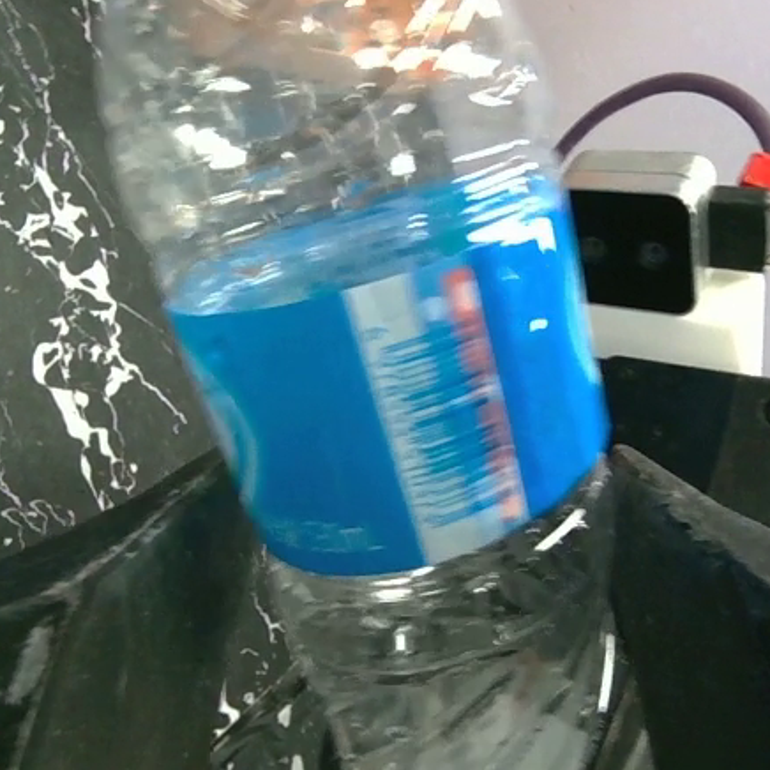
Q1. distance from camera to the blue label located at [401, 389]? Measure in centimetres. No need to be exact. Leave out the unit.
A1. 9

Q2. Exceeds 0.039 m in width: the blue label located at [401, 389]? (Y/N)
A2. Y

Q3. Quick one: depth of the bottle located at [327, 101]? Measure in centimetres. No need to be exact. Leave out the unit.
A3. 9

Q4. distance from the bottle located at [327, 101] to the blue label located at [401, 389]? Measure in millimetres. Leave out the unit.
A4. 35

